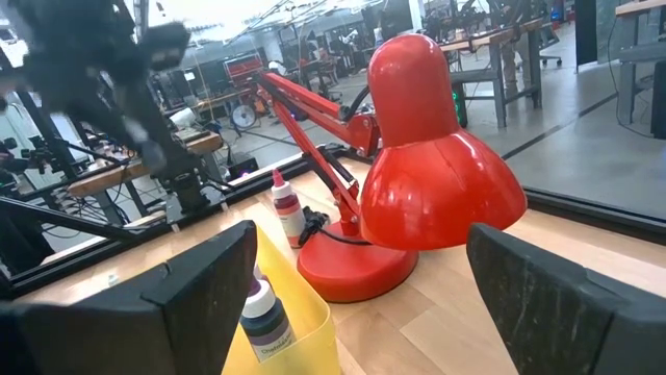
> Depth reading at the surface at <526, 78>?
347.6 cm.
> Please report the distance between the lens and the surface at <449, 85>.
23.2 cm.
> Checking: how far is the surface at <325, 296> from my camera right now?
37.5 cm.
